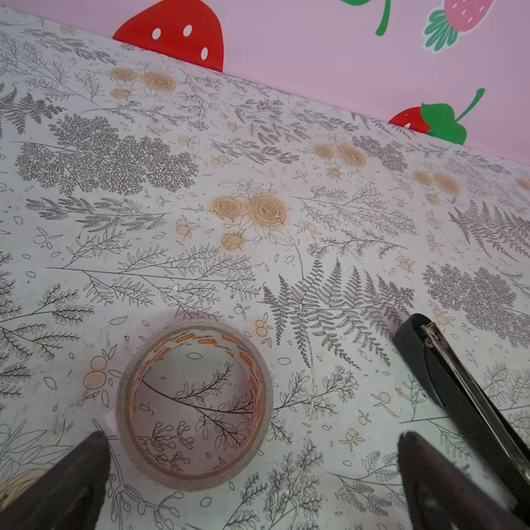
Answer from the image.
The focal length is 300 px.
> In the real world, how wide is the tape roll?
3.5 inches.
